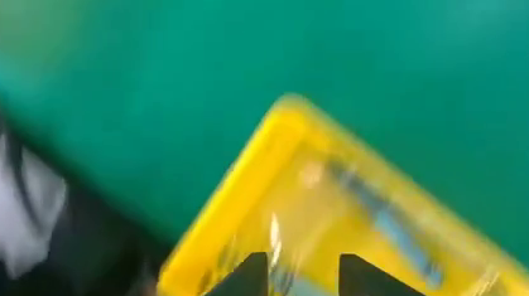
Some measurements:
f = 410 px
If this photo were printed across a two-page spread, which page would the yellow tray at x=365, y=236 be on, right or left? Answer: right
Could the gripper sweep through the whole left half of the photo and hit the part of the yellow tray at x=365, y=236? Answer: no
